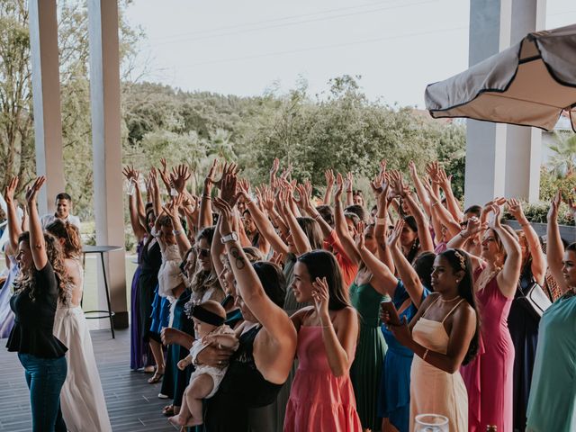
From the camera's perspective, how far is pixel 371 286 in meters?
4.43

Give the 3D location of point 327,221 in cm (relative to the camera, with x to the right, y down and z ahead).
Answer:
(34, 5, 572)

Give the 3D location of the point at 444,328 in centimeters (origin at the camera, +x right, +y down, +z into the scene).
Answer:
(78, 57, 330)

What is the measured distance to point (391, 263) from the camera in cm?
439

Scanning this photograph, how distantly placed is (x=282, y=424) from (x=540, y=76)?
293cm

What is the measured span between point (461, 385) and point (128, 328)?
664cm

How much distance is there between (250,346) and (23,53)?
21.1 metres

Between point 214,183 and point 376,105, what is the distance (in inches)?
758

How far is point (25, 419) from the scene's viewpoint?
18.3 ft

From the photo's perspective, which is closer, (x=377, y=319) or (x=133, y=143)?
(x=377, y=319)

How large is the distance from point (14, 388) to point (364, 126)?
16.7 meters

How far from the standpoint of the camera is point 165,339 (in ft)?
10.5

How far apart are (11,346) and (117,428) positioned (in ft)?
4.89

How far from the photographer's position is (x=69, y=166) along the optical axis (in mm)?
22188

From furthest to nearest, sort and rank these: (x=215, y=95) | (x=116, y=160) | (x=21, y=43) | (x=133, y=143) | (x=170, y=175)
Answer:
1. (x=215, y=95)
2. (x=133, y=143)
3. (x=21, y=43)
4. (x=116, y=160)
5. (x=170, y=175)

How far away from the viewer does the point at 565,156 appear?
19.6 metres

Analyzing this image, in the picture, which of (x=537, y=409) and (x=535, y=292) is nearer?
(x=537, y=409)

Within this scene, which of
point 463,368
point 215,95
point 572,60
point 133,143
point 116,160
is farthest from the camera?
point 215,95

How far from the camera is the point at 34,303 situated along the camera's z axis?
4176 mm

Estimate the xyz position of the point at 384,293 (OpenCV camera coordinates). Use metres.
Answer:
(0.65, 0.52, 4.41)

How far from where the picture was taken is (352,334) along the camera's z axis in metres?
3.08

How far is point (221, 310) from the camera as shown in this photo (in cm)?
310

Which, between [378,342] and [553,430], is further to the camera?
[378,342]
